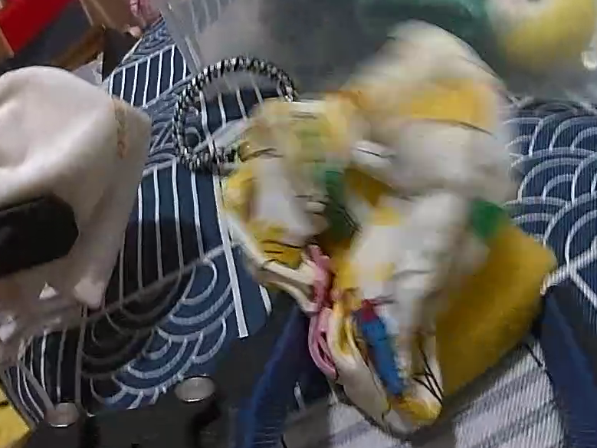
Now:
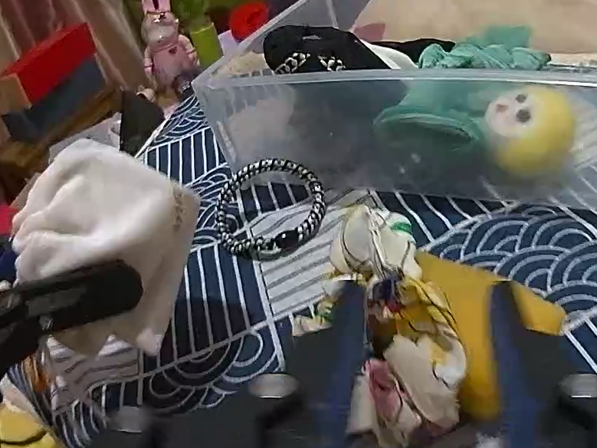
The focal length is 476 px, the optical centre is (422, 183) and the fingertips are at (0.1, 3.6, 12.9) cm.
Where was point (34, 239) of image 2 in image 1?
out of view
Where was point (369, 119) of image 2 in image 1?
[350, 2]
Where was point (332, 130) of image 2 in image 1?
[307, 23]
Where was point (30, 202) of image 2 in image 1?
out of view
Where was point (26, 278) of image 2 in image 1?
out of view
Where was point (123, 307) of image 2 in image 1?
[54, 253]
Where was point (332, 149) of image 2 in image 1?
[308, 48]
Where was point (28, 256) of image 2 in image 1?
out of view
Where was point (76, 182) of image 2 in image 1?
[9, 107]
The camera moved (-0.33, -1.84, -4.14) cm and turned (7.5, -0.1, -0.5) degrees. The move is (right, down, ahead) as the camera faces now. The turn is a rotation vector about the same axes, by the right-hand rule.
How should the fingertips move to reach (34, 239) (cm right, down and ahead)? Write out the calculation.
In image 1: out of view, so can't triangulate
Depth by eye ~ 11.8 cm
Right of the camera ~ -12.9 cm
Down from the camera ~ 1.9 cm
From the fingertips = (right, down, depth) - fingertips = (-12.9, 1.9, 11.8) - (0.1, 3.6, 12.9) = (-13.0, -1.7, -1.1) cm
Between the fingers? no
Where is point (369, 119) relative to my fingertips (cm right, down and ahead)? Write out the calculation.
In image 1: (350, 2)
Lens distortion: too large to triangulate
Depth by eye ~ 22.0 cm
Right of the camera = (x - centre x) * depth / focal length = (369 - 422) * 22.0 / 476 = -2.4 cm
Down from the camera = (y - centre y) * depth / focal length = (119 - 183) * 22.0 / 476 = -3.0 cm
From the fingertips = (right, down, depth) - fingertips = (-2.4, -3.0, 22.0) - (0.1, 3.6, 12.9) = (-2.5, -6.6, 9.1) cm
Between the fingers? no
